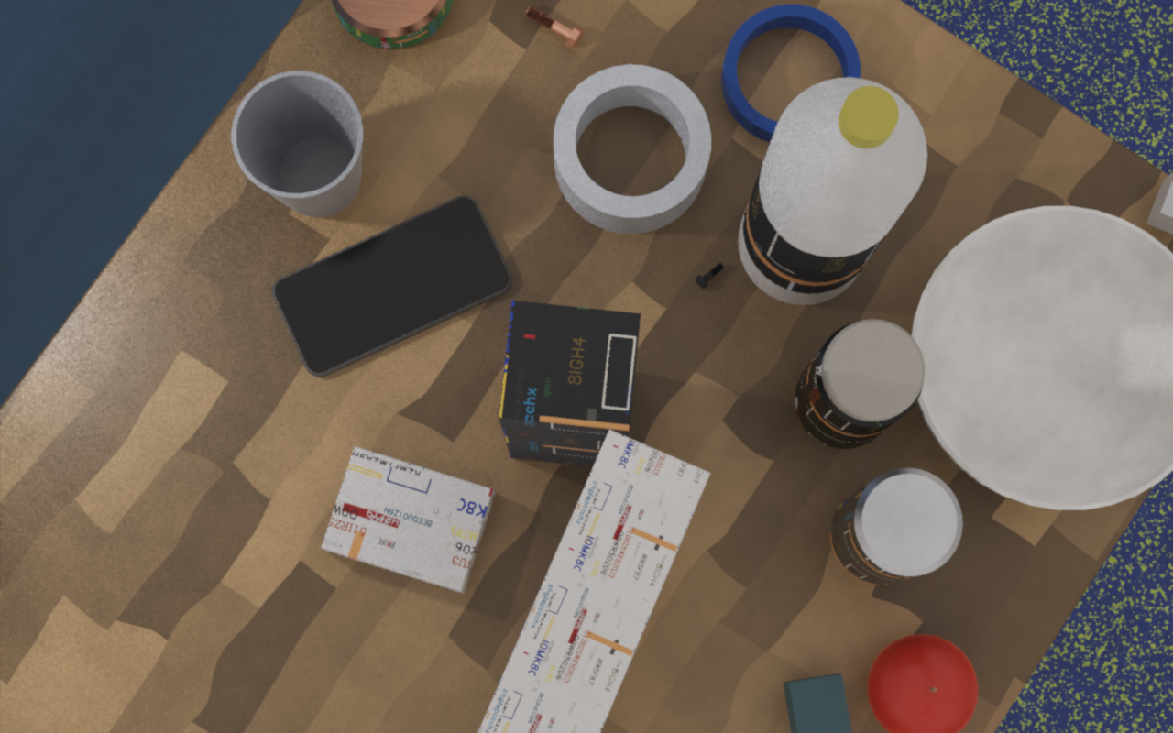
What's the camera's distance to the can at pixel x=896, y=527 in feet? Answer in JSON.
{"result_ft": 3.9}
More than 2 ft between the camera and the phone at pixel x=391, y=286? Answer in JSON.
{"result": true}
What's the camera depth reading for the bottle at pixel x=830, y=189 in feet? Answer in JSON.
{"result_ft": 3.5}
